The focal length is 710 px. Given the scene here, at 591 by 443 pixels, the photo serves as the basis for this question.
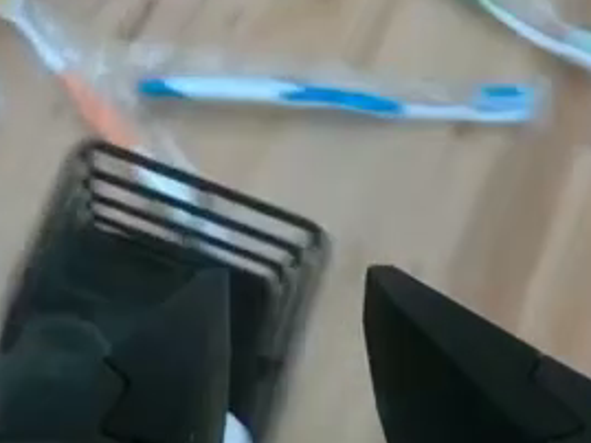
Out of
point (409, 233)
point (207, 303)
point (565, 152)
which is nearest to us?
point (207, 303)

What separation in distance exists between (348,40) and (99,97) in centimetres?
12.0

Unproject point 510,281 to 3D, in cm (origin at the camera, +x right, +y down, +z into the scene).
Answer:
(9.3, 2.5, 32.1)

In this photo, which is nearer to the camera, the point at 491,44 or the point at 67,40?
the point at 67,40

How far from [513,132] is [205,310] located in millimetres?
285

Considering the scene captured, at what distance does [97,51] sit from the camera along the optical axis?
0.992ft

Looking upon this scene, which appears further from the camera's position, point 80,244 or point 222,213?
point 222,213

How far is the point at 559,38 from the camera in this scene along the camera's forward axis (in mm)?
361

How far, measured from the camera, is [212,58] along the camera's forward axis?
1.034 ft

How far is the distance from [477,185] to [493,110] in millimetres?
37

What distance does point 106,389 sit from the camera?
0.066 meters

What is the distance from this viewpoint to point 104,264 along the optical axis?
263 mm

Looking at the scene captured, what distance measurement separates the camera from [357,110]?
32.1cm

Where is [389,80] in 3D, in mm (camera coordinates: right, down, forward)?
(44, -67, 336)

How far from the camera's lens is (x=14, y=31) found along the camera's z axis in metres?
0.295

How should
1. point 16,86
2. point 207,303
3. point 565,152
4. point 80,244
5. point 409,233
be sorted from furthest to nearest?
point 565,152
point 409,233
point 16,86
point 80,244
point 207,303

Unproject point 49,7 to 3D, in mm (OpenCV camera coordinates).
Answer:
(-110, -95, 302)

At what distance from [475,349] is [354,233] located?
0.230 meters

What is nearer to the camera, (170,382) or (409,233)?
(170,382)

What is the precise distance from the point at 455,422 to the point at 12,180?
24.2 cm

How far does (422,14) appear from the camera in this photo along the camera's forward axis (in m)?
0.352

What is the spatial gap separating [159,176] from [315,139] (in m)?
0.073

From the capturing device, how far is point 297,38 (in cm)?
33.0
